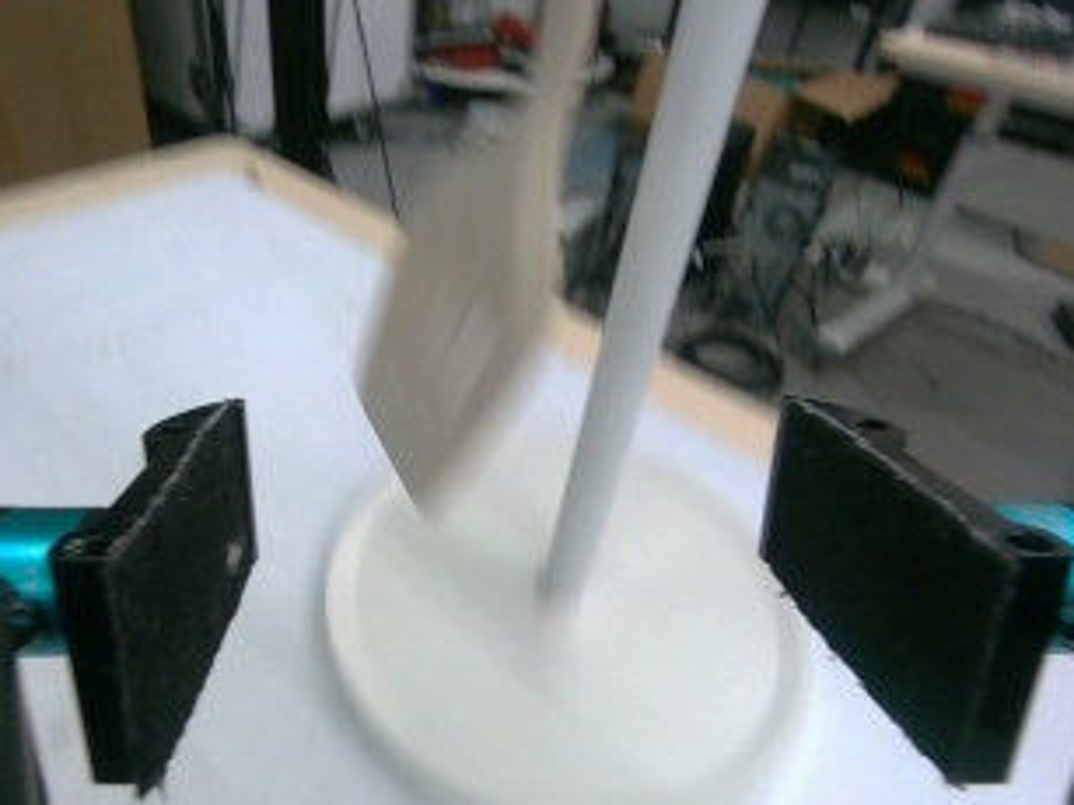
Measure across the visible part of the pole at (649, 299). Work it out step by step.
Actual span: about 1.9 cm
Edges: (614, 289), (674, 307)
Apparent span = sqrt((674 - 614)^2 + (307 - 289)^2) = 63 px
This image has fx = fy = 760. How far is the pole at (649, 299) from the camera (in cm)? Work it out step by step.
Distance from the camera = focal length * actual span / apparent span = 760 * 1.9 / 63 = 22.9 cm
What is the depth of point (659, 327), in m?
0.236
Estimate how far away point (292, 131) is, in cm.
149.5
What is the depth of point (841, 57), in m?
2.580
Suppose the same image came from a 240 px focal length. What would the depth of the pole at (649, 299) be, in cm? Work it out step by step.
Distance from the camera = focal length * actual span / apparent span = 240 * 1.9 / 63 = 7.2 cm
